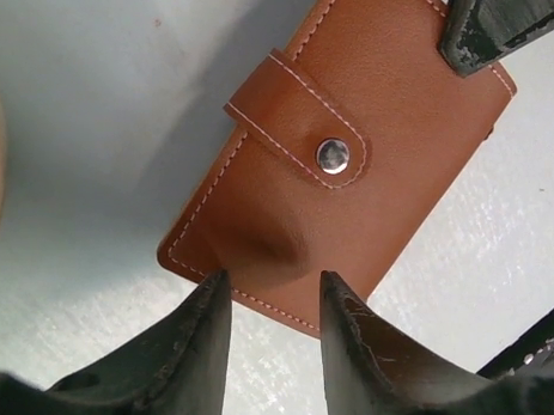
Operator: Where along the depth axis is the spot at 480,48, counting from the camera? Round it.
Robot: 6 inches.
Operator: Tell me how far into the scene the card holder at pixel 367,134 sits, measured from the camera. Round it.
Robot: About 6 inches.
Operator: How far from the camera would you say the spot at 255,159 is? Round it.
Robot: Approximately 5 inches.
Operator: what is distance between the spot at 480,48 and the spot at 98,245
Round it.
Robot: Roughly 5 inches.
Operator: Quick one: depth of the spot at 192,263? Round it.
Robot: About 6 inches from the camera.
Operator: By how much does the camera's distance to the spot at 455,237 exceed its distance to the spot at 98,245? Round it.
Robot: 2 inches.
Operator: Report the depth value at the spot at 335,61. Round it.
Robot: 5 inches, roughly.
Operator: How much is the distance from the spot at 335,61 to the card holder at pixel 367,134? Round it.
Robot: Approximately 1 inch.
